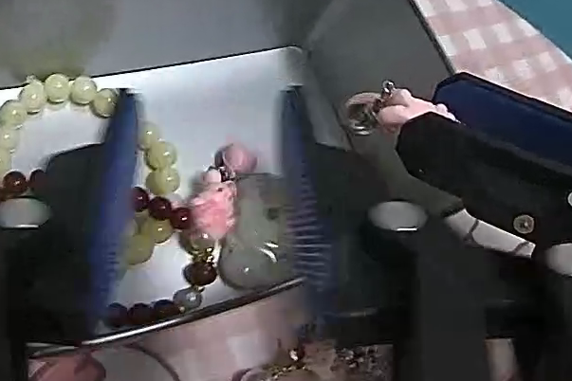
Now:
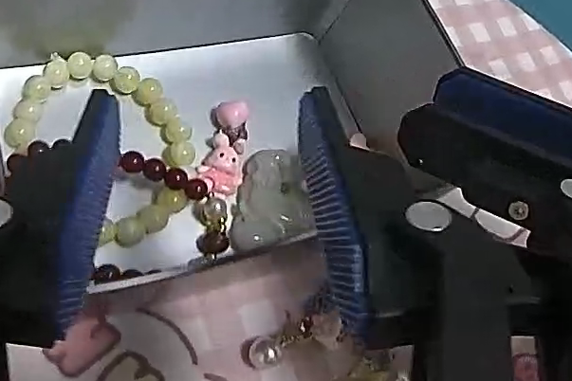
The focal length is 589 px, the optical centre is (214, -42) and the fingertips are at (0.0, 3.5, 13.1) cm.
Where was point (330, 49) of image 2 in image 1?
[321, 62]
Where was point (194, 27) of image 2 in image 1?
[178, 45]
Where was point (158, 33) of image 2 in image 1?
[140, 52]
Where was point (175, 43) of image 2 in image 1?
[159, 61]
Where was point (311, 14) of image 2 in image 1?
[302, 28]
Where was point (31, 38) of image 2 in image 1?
[6, 60]
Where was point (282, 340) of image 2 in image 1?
[274, 371]
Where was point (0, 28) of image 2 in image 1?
out of view
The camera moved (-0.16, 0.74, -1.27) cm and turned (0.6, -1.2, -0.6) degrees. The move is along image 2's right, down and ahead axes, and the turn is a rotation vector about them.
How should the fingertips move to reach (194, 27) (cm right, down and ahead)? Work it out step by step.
Match in image 1: (178, 45)
Lens distortion: small
Corrected for the turn = (178, 45) rotated by (-0.6, 1.2, 0.6) degrees = (189, 51)
Shift in y = 51 - 27 = 24 px
Pixels from centre = 51 - (-42) = 93 px
Depth = (focal length * move down - pixels from centre * move ahead) / shift = (589 * 0.74 - 93 * (-1.27)) / 24 = (435.86 - (-118.11)) / 24 = 553.97 / 24 = 23.1 cm
Right of the camera = (x - centre x) * depth / focal length = (194 - 214) * 23.1 / 589 = -0.8 cm
Down from the camera = (y - centre y) * depth / focal length = (27 - (-42)) * 23.1 / 589 = 2.7 cm
From the fingertips = (right, down, depth) - fingertips = (-0.8, 2.7, 23.1) - (0.0, 3.5, 13.1) = (-0.8, -0.8, 10.0) cm
Between the fingers? no
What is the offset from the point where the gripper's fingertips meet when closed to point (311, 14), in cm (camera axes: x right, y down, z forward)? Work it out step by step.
Match in image 1: (302, 28)
Lens distortion: small
Corrected for the turn = (302, 28) rotated by (-0.6, 1.2, 0.6) degrees = (314, 35)
Shift in y = 35 - 14 = 21 px
Pixels from centre = 35 - (-42) = 77 px
Depth = (focal length * move down - pixels from centre * move ahead) / shift = (589 * 0.74 - 77 * (-1.27)) / 21 = (435.86 - (-97.79)) / 21 = 533.65 / 21 = 25.4 cm
Right of the camera = (x - centre x) * depth / focal length = (311 - 214) * 25.4 / 589 = 4.2 cm
Down from the camera = (y - centre y) * depth / focal length = (14 - (-42)) * 25.4 / 589 = 2.4 cm
From the fingertips = (right, down, depth) - fingertips = (4.2, 2.4, 25.4) - (0.0, 3.5, 13.1) = (4.2, -1.1, 12.3) cm
Between the fingers? no
